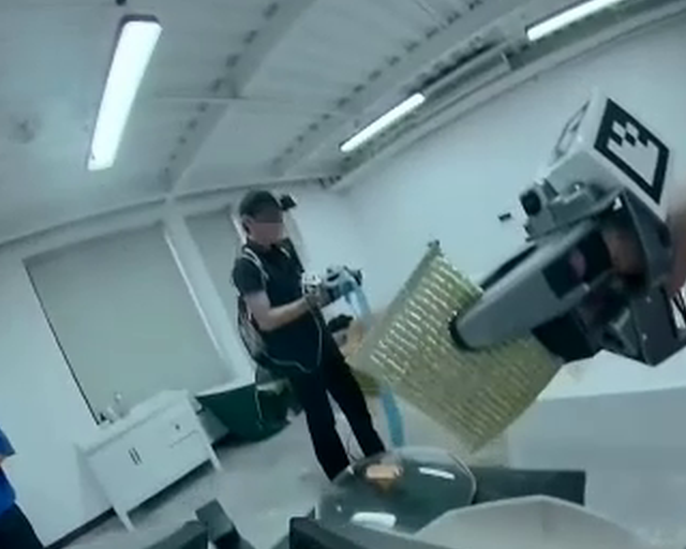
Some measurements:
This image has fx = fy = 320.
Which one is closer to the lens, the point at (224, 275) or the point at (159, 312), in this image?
the point at (159, 312)
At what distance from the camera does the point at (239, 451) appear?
2.64 m
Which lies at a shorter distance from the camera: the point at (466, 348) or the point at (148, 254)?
the point at (466, 348)
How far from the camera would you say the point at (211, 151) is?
3.28 m
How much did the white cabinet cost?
Can't tell from a photo.
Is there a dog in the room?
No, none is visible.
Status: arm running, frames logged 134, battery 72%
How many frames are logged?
134 frames have been logged.
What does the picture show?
A tilted view of a white room where a person in a dark cap and dark clothes stands holding a device, with a gripper holding a yellowish textured sheet in the foreground and a white cabinet by the wall.
